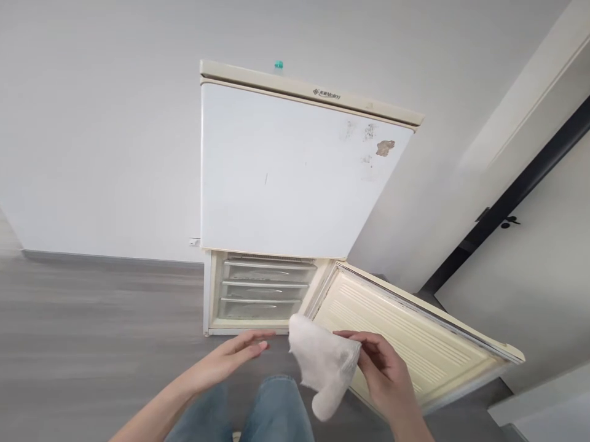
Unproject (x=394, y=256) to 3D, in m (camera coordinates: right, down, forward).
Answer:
(0.774, 0.363, 1.469)

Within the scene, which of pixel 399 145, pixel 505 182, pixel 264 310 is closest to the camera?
pixel 399 145

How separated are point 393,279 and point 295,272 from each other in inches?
46.37

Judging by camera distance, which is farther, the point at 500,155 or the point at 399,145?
the point at 500,155

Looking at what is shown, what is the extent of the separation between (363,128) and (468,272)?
1.79 meters

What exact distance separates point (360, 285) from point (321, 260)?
0.724ft

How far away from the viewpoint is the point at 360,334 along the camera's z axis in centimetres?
26.9

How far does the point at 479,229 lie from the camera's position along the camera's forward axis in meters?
1.37

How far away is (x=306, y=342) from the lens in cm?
29.5

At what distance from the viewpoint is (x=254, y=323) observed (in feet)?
3.32

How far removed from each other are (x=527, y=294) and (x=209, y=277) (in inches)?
69.53

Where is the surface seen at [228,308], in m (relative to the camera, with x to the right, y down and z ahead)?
(-0.336, 0.593, 0.971)

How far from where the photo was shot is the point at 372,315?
62.1 centimetres

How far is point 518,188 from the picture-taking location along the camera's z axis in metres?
1.19

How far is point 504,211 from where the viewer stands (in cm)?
129.2

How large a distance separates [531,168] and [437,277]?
1.19m

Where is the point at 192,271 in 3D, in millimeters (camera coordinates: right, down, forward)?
(-706, 461, 1324)

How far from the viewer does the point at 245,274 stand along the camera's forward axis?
0.83 meters

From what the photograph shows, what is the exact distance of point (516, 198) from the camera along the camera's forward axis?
1238 mm

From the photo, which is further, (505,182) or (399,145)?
(505,182)

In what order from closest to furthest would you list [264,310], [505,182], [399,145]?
[399,145] < [264,310] < [505,182]

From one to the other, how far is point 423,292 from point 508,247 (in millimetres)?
856
